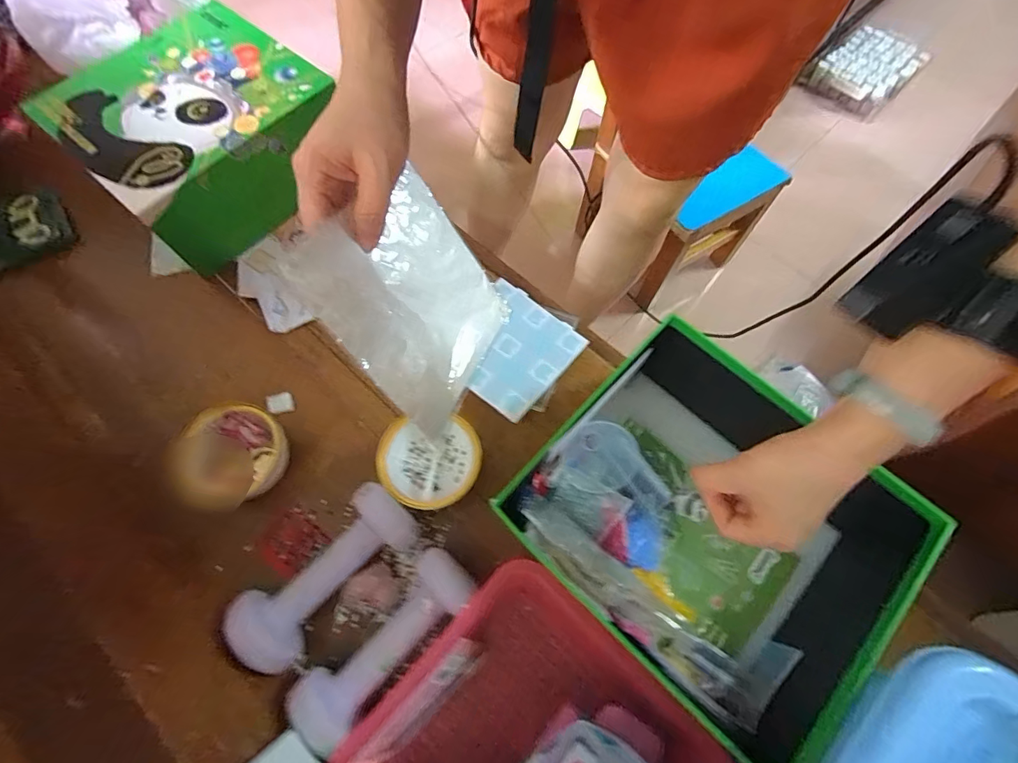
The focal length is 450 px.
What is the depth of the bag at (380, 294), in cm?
32.6
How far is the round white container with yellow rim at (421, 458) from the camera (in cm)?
48.3
